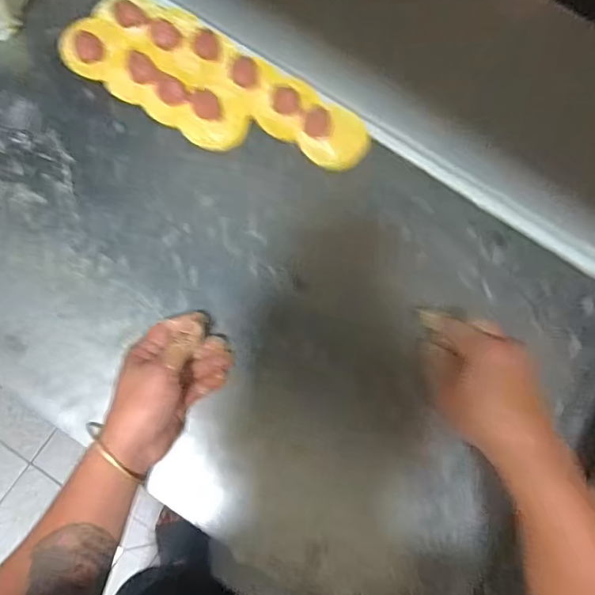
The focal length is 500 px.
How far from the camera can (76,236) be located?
53.6 cm

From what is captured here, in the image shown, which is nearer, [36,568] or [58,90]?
[36,568]

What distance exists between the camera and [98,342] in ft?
1.634

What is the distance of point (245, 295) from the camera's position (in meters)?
0.554

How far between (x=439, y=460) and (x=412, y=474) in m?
0.033

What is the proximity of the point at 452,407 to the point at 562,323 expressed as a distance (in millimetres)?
234

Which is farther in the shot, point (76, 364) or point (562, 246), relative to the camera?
point (562, 246)

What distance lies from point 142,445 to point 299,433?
175mm

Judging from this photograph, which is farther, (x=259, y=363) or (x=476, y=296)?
(x=476, y=296)

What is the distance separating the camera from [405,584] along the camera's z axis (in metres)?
0.490

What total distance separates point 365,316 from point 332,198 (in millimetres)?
147

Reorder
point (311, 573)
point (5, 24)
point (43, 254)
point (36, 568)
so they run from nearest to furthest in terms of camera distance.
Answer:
point (36, 568), point (311, 573), point (43, 254), point (5, 24)

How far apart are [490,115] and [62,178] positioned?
64.4 cm

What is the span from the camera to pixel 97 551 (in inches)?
14.12

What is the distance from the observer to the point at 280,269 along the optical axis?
1.873 feet

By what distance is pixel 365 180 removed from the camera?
0.625m

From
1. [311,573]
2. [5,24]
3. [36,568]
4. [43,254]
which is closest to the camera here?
[36,568]

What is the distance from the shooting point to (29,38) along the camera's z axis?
606 mm

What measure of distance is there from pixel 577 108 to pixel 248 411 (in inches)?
26.43

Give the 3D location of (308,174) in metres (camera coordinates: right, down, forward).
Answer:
(0.010, -0.142, 0.617)

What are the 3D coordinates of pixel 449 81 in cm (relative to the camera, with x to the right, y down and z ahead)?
(22.6, -32.5, 84.6)

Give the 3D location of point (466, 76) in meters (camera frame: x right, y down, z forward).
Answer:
(0.249, -0.329, 0.839)

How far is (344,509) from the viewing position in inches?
19.57
